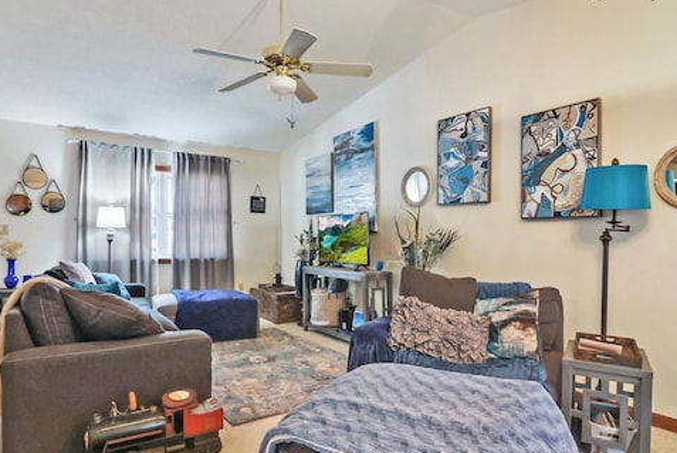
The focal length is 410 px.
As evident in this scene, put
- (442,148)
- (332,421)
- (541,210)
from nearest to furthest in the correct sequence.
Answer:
(332,421)
(541,210)
(442,148)

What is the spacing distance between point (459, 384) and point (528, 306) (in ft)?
2.98

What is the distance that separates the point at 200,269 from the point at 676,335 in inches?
191

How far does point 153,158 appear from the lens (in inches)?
209

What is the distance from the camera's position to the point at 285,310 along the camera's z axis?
17.2 ft

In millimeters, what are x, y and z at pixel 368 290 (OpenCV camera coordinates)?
(290, 660, 4260)

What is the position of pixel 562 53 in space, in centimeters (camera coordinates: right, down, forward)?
(161, -125, 323)

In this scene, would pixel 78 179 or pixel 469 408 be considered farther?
pixel 78 179

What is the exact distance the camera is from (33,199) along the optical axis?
445 centimetres

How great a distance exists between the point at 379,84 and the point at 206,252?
311 centimetres

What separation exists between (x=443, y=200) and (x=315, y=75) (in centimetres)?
182

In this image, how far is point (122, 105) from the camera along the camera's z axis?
14.1ft

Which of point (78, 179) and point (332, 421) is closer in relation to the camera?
point (332, 421)

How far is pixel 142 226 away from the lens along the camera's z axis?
5.08 m

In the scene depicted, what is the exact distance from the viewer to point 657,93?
9.24 ft

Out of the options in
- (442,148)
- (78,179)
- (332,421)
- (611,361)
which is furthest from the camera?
(78,179)

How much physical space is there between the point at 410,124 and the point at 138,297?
3513 mm

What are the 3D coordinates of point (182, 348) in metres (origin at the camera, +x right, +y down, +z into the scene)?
(-0.85, 0.67, 2.15)

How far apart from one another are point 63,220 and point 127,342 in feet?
11.3

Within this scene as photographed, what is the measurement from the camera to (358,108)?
4.93m

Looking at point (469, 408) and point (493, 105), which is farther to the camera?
point (493, 105)

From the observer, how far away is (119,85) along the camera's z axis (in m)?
3.92

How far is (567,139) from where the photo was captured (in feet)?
10.4
